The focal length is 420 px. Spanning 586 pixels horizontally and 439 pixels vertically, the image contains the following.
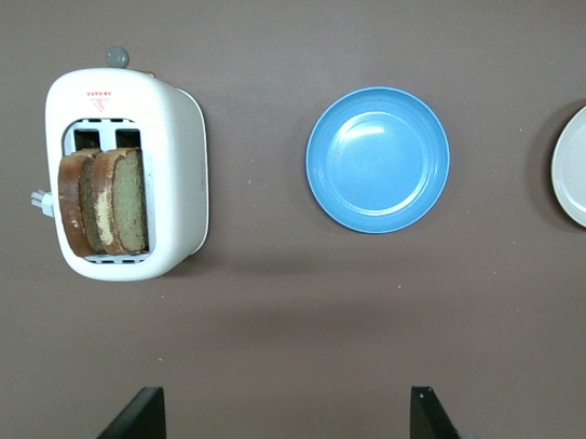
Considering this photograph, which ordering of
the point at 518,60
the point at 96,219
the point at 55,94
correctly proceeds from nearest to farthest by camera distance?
the point at 96,219 < the point at 55,94 < the point at 518,60

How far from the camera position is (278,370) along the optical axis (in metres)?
0.641

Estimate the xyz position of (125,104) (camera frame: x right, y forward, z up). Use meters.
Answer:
(-0.167, 0.430, 0.115)

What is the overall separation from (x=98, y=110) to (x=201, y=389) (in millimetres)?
435

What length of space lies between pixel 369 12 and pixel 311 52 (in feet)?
0.310

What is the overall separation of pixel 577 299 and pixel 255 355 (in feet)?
1.675

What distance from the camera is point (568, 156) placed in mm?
583

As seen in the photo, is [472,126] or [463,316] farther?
[463,316]

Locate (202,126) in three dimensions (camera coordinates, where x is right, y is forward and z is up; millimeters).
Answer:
(-120, 570, 123)

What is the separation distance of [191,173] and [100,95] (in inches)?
4.96

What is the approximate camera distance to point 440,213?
0.606 meters

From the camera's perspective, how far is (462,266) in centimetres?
61.6

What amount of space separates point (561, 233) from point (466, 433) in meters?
0.355

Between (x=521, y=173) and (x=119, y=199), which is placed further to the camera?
(x=521, y=173)

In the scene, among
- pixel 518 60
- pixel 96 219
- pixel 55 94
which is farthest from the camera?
pixel 518 60

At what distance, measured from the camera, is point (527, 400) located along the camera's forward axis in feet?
2.119

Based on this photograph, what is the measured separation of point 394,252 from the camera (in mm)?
614

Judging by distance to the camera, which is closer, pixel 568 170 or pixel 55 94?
pixel 55 94

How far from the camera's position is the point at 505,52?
573 mm

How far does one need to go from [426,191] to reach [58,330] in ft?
1.907

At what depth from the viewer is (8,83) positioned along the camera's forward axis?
0.587 m

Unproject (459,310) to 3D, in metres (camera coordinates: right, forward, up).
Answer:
(0.256, 0.625, -0.140)

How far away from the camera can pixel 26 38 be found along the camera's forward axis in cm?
57.9
